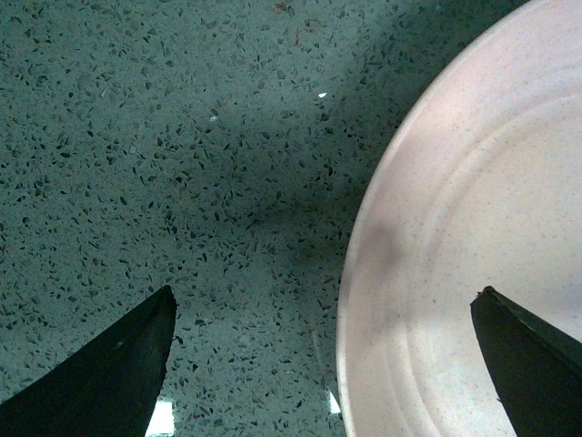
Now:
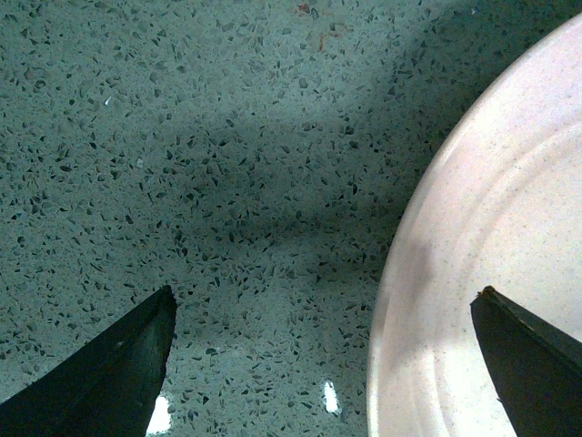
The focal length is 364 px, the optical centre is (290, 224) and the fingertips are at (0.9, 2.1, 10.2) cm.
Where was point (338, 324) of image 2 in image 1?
[317, 296]
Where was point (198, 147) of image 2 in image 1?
[186, 135]
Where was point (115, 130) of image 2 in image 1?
[110, 120]
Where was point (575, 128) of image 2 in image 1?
[533, 112]
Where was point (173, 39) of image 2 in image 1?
[162, 36]
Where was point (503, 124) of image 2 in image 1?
[463, 108]
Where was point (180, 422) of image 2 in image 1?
[172, 388]
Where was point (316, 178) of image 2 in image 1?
[294, 162]
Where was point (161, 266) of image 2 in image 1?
[153, 243]
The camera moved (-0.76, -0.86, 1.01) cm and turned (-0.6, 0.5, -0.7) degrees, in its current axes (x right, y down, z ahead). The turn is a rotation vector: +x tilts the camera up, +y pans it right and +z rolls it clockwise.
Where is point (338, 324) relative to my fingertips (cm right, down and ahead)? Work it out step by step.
Match in image 1: (317, 296)
Lens distortion: small
Without the rotation = (317, 296) rotated by (0.6, -0.5, 0.7) degrees = (313, 292)
Disparity in y = 292 − 324 = -32 px
Pixels from centre = 292 − 224 = 68 px
Depth = (focal length × move down − pixels from centre × move ahead) / disparity = (364 × (-0.86) − 68 × 1.01) / (-32) = (-313.04 − 68.68) / (-32) = -381.72 / (-32) = 11.9 cm
Right of the camera = (x − centre x) × depth / focal length = (338 − 290) × 11.9 / 364 = 1.6 cm
Down from the camera = (y − centre y) × depth / focal length = (324 − 224) × 11.9 / 364 = 3.3 cm
Offset = (right, down, depth) − fingertips = (1.6, 3.3, 11.9) − (0.9, 2.1, 10.2) = (0.7, 1.2, 1.7) cm
Would the fingertips close on that exact spot? no
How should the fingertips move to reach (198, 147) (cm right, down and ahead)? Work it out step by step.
Match in image 1: (186, 135)
Lens distortion: small
Without the rotation = (186, 135) rotated by (0.6, -0.5, 0.7) degrees = (183, 129)
Disparity in y = 129 − 147 = -18 px
Pixels from centre = 129 − 224 = -95 px
Depth = (focal length × move down − pixels from centre × move ahead) / disparity = (364 × (-0.86) − (-95) × 1.01) / (-18) = (-313.04 − (-95.95)) / (-18) = -217.09 / (-18) = 12.1 cm
Right of the camera = (x − centre x) × depth / focal length = (198 − 290) × 12.1 / 364 = -3.1 cm
Down from the camera = (y − centre y) × depth / focal length = (147 − 224) × 12.1 / 364 = -2.6 cm
Offset = (right, down, depth) − fingertips = (-3.1, -2.6, 12.1) − (0.9, 2.1, 10.2) = (-4.0, -4.7, 1.9) cm
Would the fingertips close on that exact spot? no
